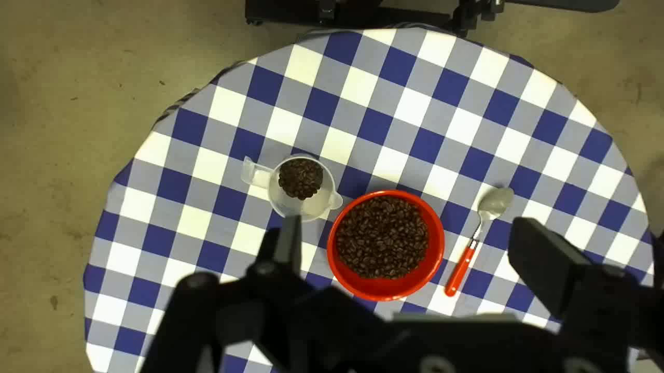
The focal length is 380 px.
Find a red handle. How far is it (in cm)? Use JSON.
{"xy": [453, 285], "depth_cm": 59.7}
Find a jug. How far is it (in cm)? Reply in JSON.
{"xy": [259, 175], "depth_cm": 54.4}
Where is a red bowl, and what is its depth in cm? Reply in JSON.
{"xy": [374, 289], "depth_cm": 55.7}
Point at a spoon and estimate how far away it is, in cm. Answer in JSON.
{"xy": [494, 202], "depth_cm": 57.3}
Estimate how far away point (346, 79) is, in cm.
52.8
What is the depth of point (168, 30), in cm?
120.0
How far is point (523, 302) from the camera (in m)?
0.616
